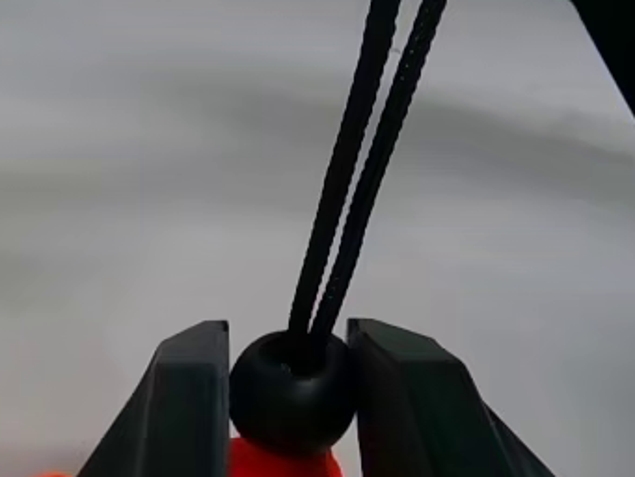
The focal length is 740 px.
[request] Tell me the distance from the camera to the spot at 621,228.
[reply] 321 mm
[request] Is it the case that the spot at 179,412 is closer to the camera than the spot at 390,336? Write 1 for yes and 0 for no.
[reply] 1
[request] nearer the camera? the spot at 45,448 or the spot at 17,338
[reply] the spot at 45,448
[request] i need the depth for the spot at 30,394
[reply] 166 mm
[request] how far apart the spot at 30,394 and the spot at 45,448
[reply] 17 mm
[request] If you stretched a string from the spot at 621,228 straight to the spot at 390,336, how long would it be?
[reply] 255 mm
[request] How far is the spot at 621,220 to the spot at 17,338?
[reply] 254 mm
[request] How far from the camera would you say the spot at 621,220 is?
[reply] 328 mm
